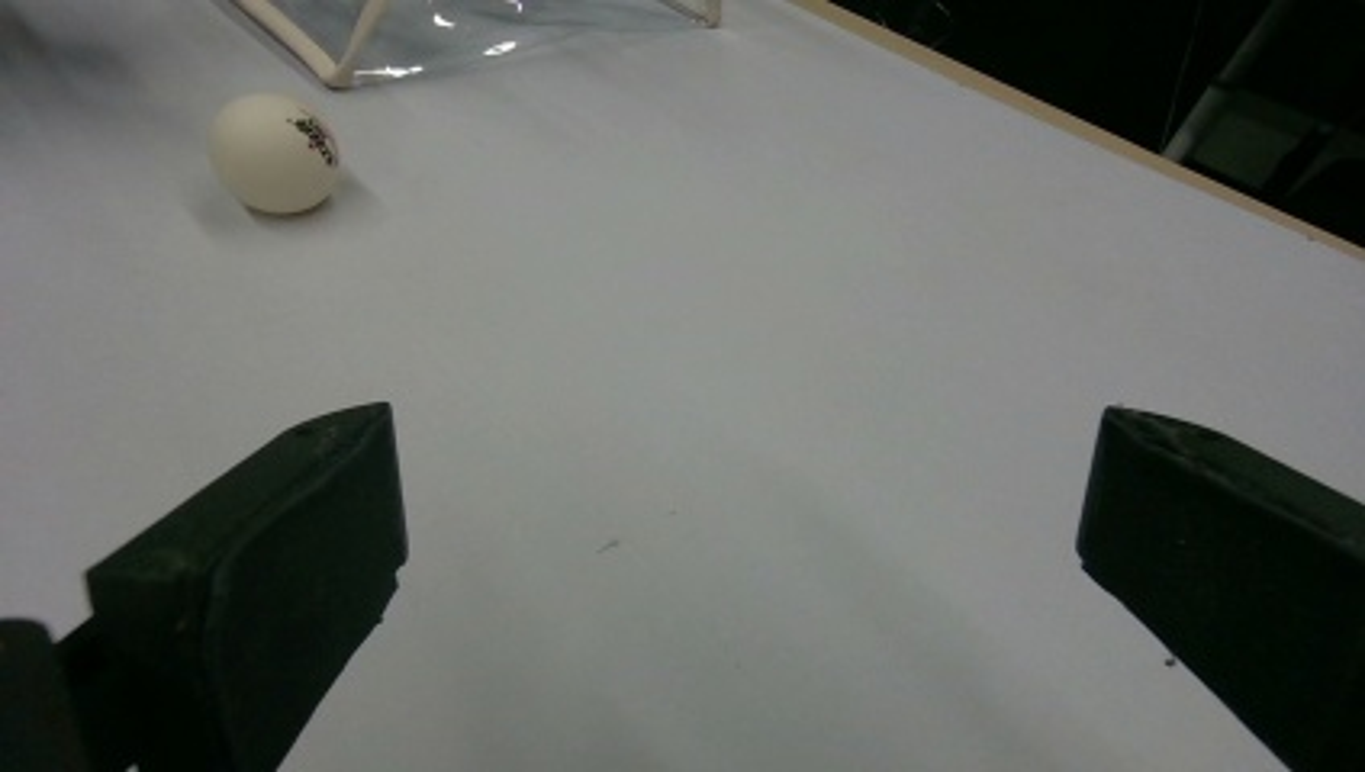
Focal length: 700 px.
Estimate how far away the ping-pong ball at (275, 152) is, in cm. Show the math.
Actual size ~ 3.8 cm
Edge pixels: (275, 94), (275, 213)
Apparent size = 213 - 94 = 119 px
Depth = focal length * actual size / apparent size = 700 * 3.8 / 119 = 22.4 cm
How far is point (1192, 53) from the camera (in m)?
1.435
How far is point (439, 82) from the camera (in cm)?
33.4
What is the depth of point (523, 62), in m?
0.363
